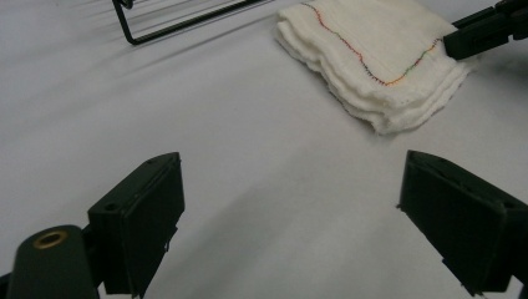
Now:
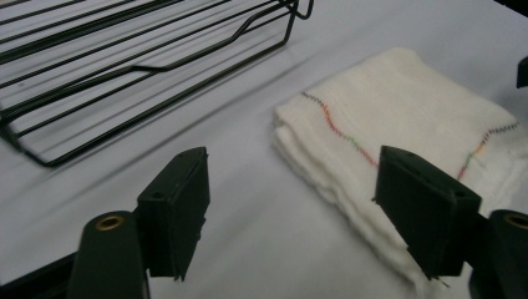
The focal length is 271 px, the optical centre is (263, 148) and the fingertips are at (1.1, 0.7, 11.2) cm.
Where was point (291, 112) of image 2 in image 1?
[290, 11]
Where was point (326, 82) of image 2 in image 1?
out of view
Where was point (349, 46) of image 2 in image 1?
out of view
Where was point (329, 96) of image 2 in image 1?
[321, 5]
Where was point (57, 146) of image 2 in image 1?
[141, 31]
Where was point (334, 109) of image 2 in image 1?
[324, 13]
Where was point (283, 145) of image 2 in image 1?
[283, 35]
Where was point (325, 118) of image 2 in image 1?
[317, 19]
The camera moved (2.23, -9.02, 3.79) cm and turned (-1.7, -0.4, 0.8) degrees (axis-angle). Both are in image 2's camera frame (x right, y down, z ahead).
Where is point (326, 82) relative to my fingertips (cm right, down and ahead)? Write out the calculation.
In image 1: out of view, so can't triangulate
Depth ≈ 20.8 cm
Right of the camera = (x - centre x) × depth / focal length = (326 - 263) × 20.8 / 271 = 4.8 cm
Down from the camera = (y - centre y) × depth / focal length = (82 - 148) × 20.8 / 271 = -5.1 cm
From the fingertips = (right, down, depth) - fingertips = (4.8, -5.1, 20.8) - (1.1, 0.7, 11.2) = (3.7, -5.8, 9.6) cm
Between the fingers? no
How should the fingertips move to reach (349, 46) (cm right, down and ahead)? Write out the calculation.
In image 1: out of view, so can't triangulate
Depth ≈ 25.7 cm
Right of the camera = (x - centre x) × depth / focal length = (349 - 263) × 25.7 / 271 = 8.2 cm
Down from the camera = (y - centre y) × depth / focal length = (46 - 148) × 25.7 / 271 = -9.7 cm
From the fingertips = (right, down, depth) - fingertips = (8.2, -9.7, 25.7) - (1.1, 0.7, 11.2) = (7.1, -10.4, 14.5) cm
Between the fingers? no
